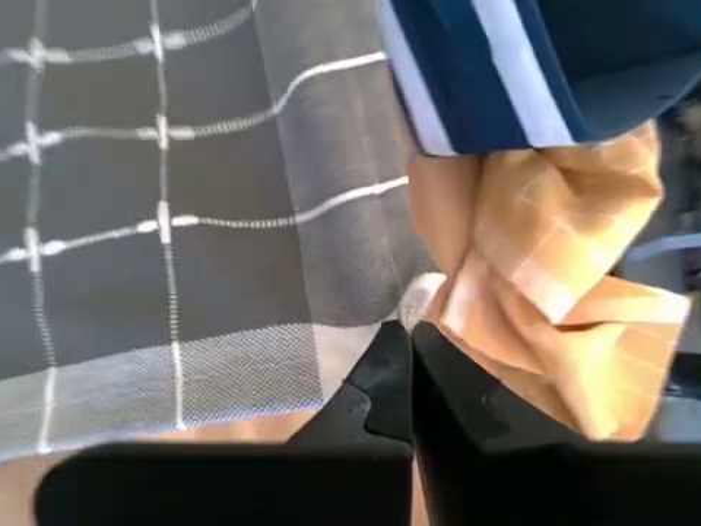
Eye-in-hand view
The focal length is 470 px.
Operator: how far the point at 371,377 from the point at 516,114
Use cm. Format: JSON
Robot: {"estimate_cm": 24.0}
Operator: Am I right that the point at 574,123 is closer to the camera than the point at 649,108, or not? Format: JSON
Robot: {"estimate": true}
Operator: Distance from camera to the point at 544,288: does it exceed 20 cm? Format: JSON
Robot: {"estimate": true}
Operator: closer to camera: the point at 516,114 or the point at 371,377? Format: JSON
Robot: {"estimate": "point at 371,377"}
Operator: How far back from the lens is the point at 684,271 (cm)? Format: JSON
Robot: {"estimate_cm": 245.1}
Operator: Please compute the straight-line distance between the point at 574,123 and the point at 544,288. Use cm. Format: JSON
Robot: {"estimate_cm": 12.3}
